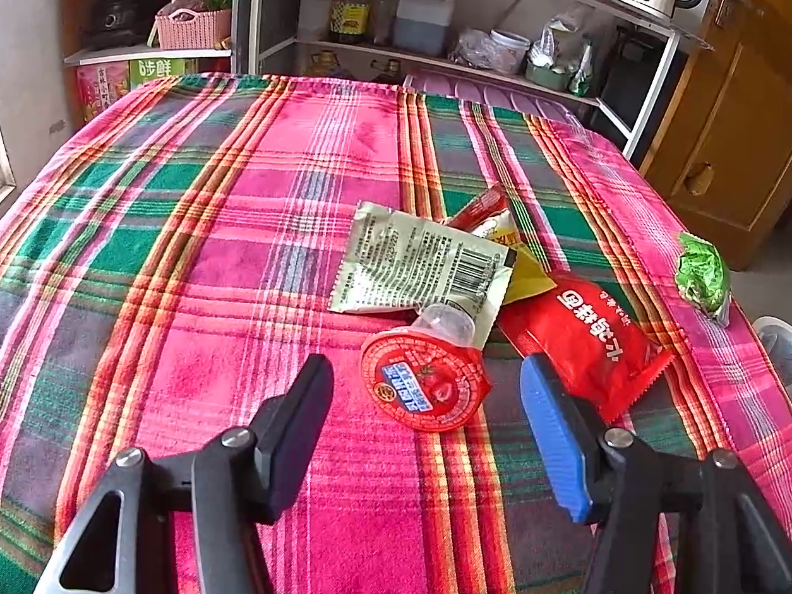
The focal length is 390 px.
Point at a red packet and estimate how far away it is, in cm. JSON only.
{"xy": [604, 360], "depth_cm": 17.2}
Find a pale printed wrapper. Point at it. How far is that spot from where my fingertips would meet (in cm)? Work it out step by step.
Where the fingertips would meet: pixel (424, 361), depth ≈ 13.1 cm
Pale printed wrapper: pixel (400, 260), depth ≈ 19.1 cm
Forward = object depth − fingertip depth = 19.1 − 13.1 = 6.0 cm
Right of the fingertips ≈ -1.2 cm
Down from the fingertips ≈ -3.5 cm
Total distance = √(forward² + right² + down²) = √(6.0² + (-1.2)² + (-3.5)²) = 7.0 cm
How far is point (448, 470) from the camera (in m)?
0.131
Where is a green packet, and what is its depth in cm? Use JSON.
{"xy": [702, 274], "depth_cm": 23.5}
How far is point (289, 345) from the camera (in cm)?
15.9
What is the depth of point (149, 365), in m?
0.132
